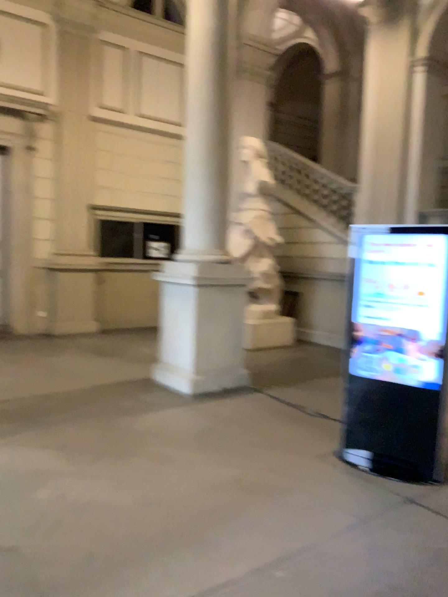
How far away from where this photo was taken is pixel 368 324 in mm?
3848

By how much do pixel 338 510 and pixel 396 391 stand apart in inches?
41.1

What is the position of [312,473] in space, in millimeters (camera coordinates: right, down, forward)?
(629, 1268, 3584)

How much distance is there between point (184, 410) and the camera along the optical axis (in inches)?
193

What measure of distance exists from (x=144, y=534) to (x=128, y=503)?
0.35m

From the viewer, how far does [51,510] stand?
2951 mm

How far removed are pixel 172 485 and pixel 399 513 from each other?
1.45m

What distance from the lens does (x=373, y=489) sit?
3.38 m

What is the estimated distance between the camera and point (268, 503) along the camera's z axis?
10.3ft

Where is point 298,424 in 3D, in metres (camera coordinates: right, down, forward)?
(0.68, 1.17, 4.59)

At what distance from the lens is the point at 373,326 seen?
3.82m

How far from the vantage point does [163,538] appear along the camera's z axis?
2.71 m

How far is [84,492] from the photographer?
3.19 meters

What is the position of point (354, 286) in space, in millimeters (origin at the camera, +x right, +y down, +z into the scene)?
(1014, -77, 3906)

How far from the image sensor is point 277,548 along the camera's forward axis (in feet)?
8.79

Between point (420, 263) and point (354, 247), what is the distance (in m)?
0.50
